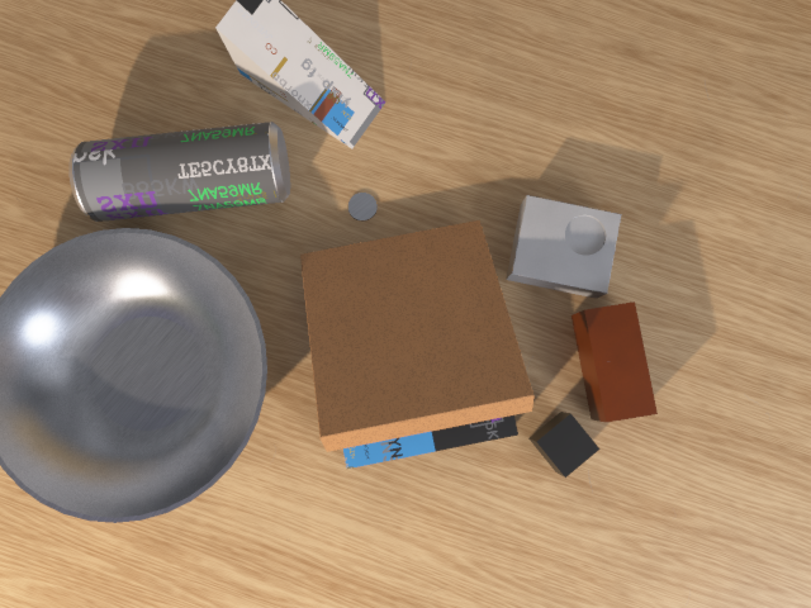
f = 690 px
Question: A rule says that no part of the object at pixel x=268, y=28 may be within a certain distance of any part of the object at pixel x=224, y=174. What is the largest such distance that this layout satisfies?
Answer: 2.2cm

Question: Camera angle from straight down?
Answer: 7 deg

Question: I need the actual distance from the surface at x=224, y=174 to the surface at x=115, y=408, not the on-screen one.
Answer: 17.6cm

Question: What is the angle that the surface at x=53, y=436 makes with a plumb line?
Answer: 46 deg

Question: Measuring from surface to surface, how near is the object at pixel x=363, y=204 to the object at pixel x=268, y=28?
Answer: 3.3cm

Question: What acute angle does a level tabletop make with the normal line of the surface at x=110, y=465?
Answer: 49 deg

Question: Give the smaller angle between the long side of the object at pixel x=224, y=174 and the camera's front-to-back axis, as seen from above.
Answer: 85 deg

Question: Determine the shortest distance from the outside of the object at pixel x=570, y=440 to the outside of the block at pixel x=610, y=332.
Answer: 1.2cm

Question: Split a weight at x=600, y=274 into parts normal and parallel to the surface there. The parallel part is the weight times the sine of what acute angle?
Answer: 0 deg

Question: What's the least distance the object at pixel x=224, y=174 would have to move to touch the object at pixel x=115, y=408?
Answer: 1.9cm

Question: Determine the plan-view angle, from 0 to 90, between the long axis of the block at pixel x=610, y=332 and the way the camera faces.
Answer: 8 deg

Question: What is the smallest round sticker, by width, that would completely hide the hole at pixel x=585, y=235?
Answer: 2.7cm

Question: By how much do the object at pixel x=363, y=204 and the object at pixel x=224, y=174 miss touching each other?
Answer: 4.1cm

